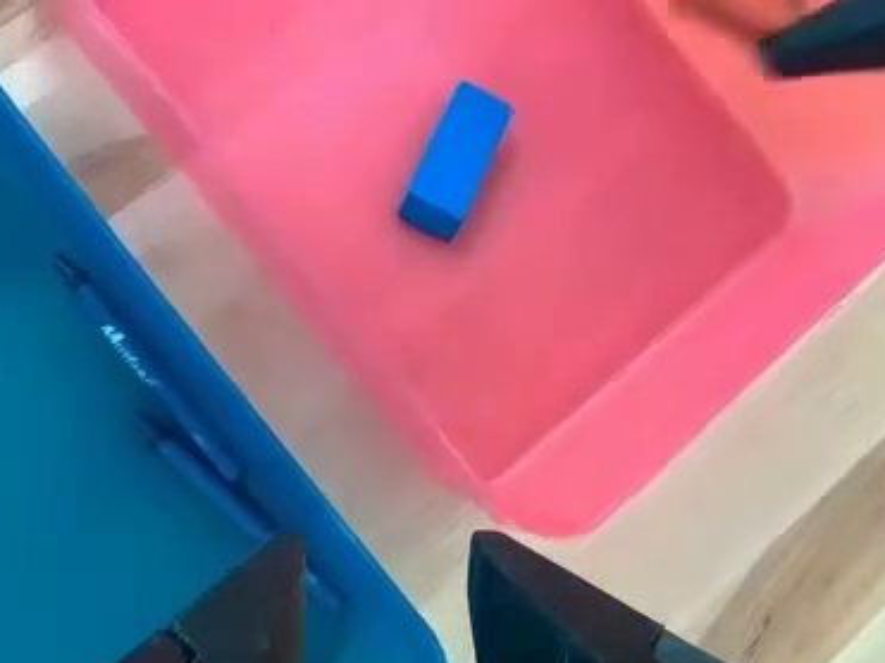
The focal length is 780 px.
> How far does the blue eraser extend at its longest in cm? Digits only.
4.9
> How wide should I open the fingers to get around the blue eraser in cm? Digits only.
2.0
